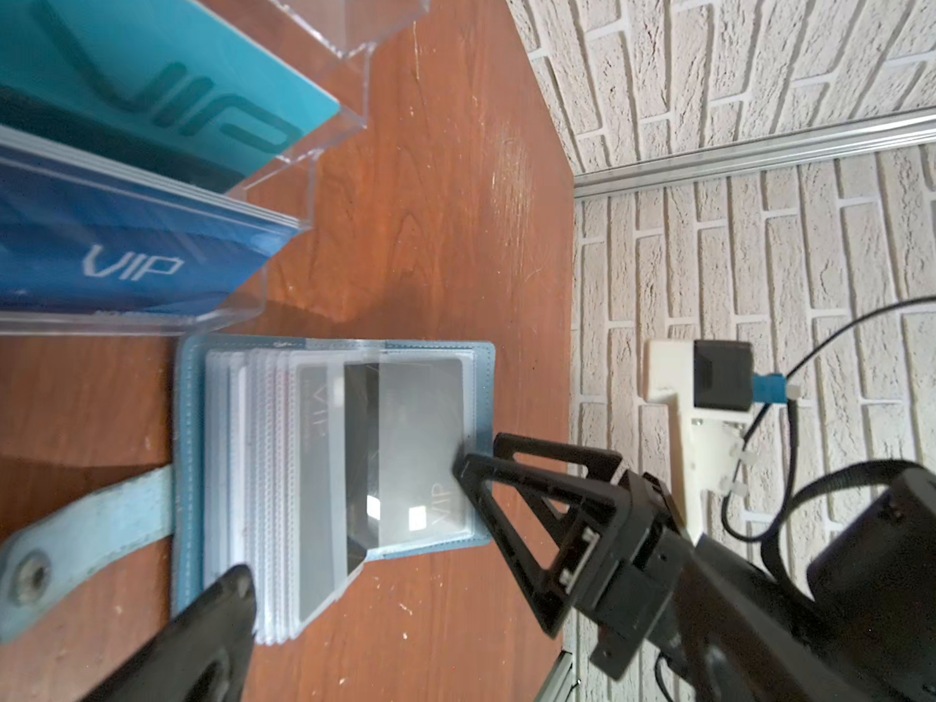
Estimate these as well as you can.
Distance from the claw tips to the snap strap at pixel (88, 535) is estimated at 0.112 m.
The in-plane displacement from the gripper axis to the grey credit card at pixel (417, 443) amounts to 0.022 m to the left and 0.052 m down.
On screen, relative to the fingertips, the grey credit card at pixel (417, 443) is higher.
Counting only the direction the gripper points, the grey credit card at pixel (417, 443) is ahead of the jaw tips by 0.108 m.
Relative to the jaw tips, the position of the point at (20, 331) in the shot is higher.
